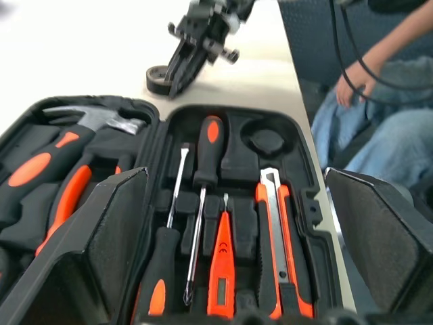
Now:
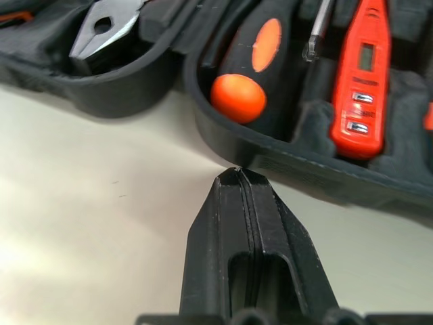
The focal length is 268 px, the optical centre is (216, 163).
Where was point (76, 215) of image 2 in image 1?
out of view
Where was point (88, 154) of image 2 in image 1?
out of view
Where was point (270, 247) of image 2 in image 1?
out of view
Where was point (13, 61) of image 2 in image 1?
out of view
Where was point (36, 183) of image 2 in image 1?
out of view
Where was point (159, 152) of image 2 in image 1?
out of view
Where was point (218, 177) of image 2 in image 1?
out of view
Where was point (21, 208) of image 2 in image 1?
out of view
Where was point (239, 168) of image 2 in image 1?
out of view
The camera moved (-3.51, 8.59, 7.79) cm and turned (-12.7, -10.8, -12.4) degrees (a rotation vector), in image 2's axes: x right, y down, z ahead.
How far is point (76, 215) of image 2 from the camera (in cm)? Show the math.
In image 1: out of view, so can't triangulate
Estimated depth ≈ 9.6 cm
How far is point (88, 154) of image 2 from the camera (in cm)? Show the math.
In image 1: out of view, so can't triangulate
Estimated depth ≈ 10.5 cm
